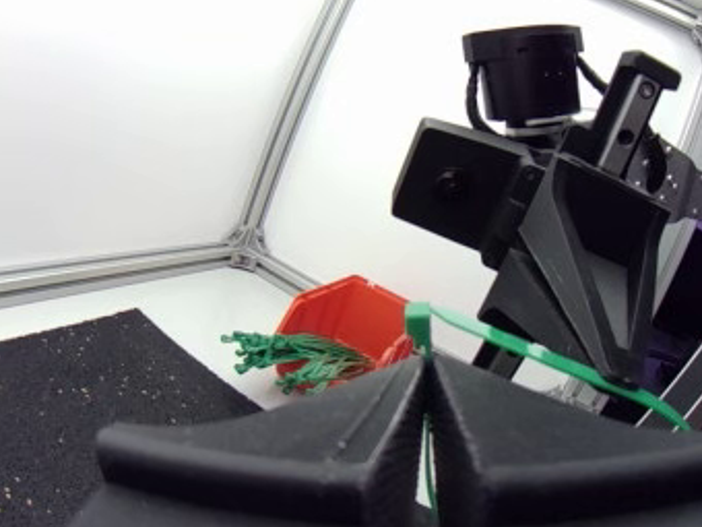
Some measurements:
<question>If I'm looking through this camera, how far away is point (265, 29), in cm? No need to be exact.</question>
<answer>About 76 cm from the camera.</answer>
<question>what is distance of point (271, 5) to the camera
[cm] No need to be exact.</question>
<answer>Estimated at 74 cm.</answer>
<question>Determine whether point (160, 106) is located at a distance greater than 51 cm from the camera. Yes or no?</question>
<answer>yes</answer>
<question>If I'm looking through this camera, how far away is point (603, 375), in cm? No need to be exact.</question>
<answer>Maybe 9 cm.</answer>
<question>what is distance of point (395, 23) to the camera
[cm] No need to be exact.</question>
<answer>81 cm from the camera.</answer>
<question>Check if point (455, 187) is closer to camera than point (674, 203). Yes or no?</question>
<answer>yes</answer>
<question>How far do you reckon point (674, 203) is from point (160, 106), in cm? No need to be exact.</question>
<answer>About 68 cm, straight-line.</answer>
